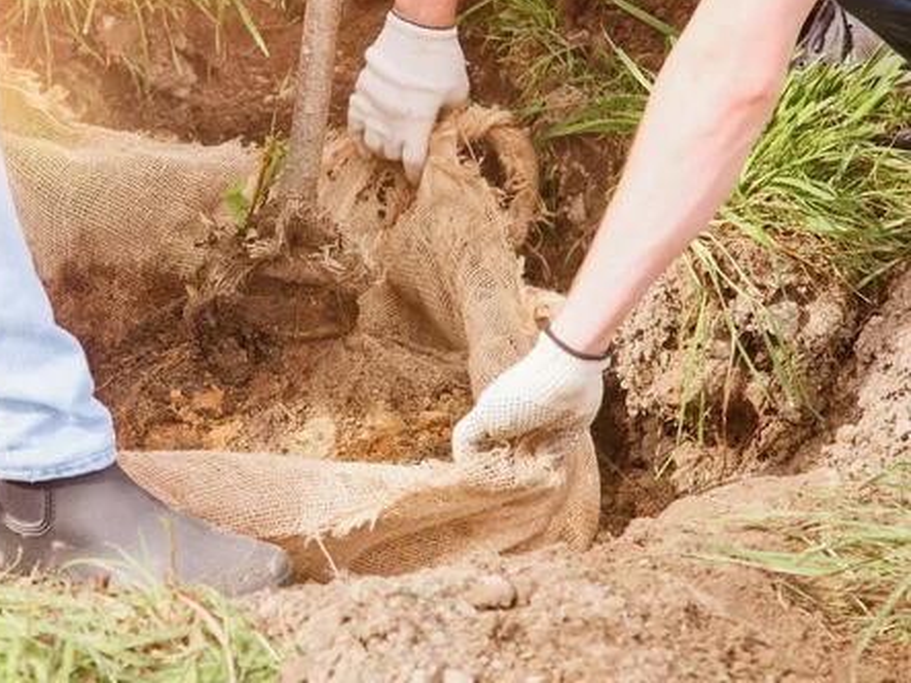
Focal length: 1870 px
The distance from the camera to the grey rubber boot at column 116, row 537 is 1.5 meters.
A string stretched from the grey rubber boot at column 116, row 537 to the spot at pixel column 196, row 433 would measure 0.4 meters.
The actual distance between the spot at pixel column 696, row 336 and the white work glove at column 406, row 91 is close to 0.4 meters.
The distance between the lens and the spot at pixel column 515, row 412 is 1.6 meters.
